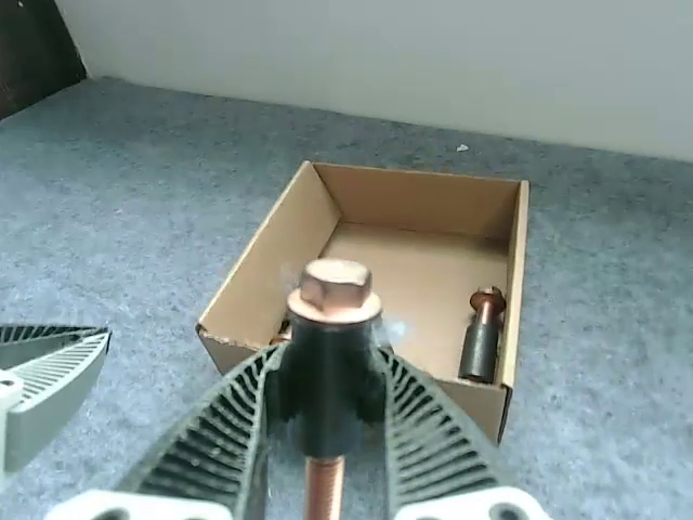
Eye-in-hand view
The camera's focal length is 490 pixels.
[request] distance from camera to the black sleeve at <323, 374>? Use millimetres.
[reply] Approximately 106 mm
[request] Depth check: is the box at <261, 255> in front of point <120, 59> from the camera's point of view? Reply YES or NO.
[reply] YES
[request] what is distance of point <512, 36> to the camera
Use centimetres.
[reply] Approximately 38.8 cm
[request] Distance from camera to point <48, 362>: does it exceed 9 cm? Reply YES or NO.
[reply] YES
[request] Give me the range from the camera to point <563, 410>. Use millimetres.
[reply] Approximately 245 mm
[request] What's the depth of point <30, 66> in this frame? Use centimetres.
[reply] Approximately 60.6 cm
